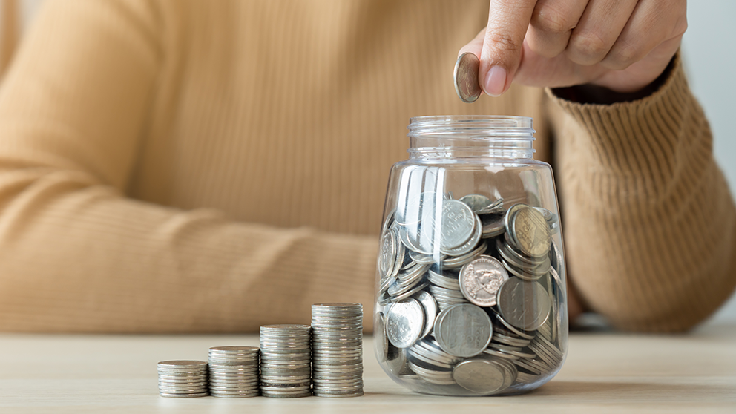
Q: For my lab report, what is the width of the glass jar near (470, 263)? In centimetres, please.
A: Approximately 7.4 centimetres.
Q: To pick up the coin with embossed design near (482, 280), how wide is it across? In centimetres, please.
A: Approximately 2.0 centimetres.
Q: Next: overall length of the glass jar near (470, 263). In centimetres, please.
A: Approximately 11.1 centimetres.
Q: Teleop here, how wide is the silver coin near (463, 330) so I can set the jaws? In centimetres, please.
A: Approximately 2.3 centimetres.
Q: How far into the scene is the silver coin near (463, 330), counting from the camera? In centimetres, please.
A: Approximately 34.5 centimetres.
